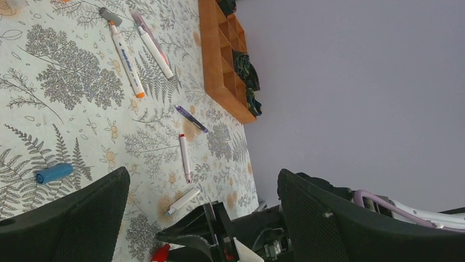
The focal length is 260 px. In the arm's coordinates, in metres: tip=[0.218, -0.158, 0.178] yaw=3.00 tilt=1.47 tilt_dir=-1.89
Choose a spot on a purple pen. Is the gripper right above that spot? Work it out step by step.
Purple pen: pixel (182, 111)
Going straight down, the gripper lands at: (26, 206)
Gap right in the image ≈ 0.215 m
Gap up in the image ≈ 0.225 m
Image right, in the arm's axes = (cos(yaw), sin(yaw)) = (cos(3.00), sin(3.00)) = (-0.990, 0.141)
Image up, in the arm's axes = (-sin(yaw), cos(yaw)) = (-0.141, -0.990)
Move = gap right × image right + gap up × image up = 0.215 × (-0.990, 0.141) + 0.225 × (-0.141, -0.990) = (-0.245, -0.192) m
New position = tip + move = (0.218, -0.158) + (-0.245, -0.192) = (-0.027, -0.350) m
Length of the move = √((-0.245)² + (-0.192)²) = 0.311 m
Lined up (within 0.02 m)? 0.311 ≥ 0.02, so no
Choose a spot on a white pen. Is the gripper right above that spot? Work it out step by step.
White pen: pixel (130, 69)
Going straight down, the gripper lands at: (26, 206)
Gap right in the image ≈ 0.072 m
Gap up in the image ≈ 0.211 m
Image right, in the arm's axes = (cos(yaw), sin(yaw)) = (cos(3.00), sin(3.00)) = (-0.990, 0.141)
Image up, in the arm's axes = (-sin(yaw), cos(yaw)) = (-0.141, -0.990)
Move = gap right × image right + gap up × image up = 0.072 × (-0.990, 0.141) + 0.211 × (-0.141, -0.990) = (-0.101, -0.199) m
New position = tip + move = (0.218, -0.158) + (-0.101, -0.199) = (0.117, -0.357) m
Length of the move = √((-0.101)² + (-0.199)²) = 0.223 m
Lined up (within 0.02 m)? 0.223 ≥ 0.02, so no
